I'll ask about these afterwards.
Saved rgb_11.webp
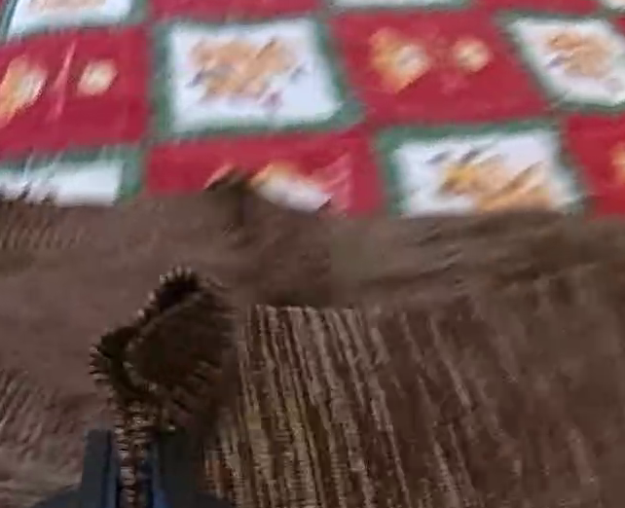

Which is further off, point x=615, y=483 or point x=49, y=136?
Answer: point x=49, y=136
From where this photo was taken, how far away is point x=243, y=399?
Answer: around 17.3 cm
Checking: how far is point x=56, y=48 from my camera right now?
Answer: around 28.9 cm
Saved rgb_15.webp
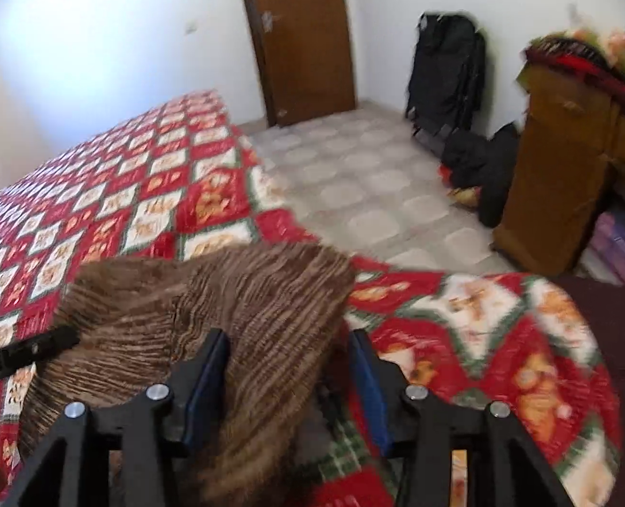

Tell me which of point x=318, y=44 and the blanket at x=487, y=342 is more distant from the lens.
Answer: point x=318, y=44
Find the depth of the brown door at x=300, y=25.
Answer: around 169.0 cm
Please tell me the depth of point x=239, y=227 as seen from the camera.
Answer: around 30.3 cm
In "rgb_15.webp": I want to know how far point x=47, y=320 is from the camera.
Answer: around 23.6 cm
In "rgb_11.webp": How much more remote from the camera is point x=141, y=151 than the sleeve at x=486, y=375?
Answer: around 5.8 cm
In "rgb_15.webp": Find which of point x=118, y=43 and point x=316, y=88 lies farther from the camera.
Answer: point x=316, y=88
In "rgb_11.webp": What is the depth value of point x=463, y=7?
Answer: around 31.5 cm
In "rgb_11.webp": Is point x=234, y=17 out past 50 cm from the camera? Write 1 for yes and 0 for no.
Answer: 0
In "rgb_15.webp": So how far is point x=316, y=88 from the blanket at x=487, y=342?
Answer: around 234.0 cm
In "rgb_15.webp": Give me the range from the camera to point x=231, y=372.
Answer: around 10.2 cm
